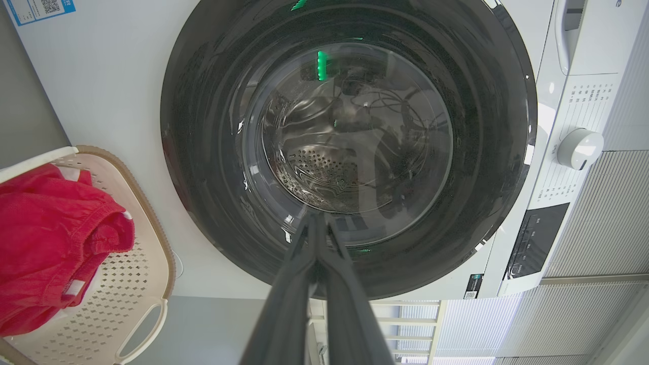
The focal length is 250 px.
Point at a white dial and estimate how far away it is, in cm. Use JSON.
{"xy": [580, 148], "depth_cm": 30.7}
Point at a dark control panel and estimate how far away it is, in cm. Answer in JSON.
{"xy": [537, 238], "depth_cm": 37.7}
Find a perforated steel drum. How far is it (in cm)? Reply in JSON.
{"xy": [325, 168], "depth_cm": 37.8}
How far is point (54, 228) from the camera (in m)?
0.26
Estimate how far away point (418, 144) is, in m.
0.34
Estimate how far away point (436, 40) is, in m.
0.26
